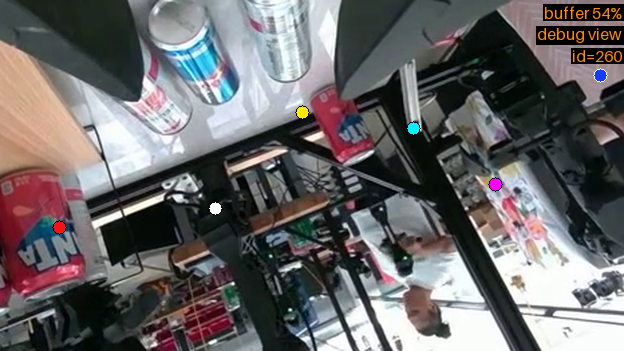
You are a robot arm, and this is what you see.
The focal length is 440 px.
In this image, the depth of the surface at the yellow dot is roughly 76.6 cm.
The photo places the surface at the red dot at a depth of 40.0 cm.
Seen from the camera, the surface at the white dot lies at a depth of 73.6 cm.
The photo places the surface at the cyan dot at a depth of 83.3 cm.
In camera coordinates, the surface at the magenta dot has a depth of 366.5 cm.
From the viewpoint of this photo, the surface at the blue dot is 247.5 cm away.
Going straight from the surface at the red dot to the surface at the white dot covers 34.4 cm.
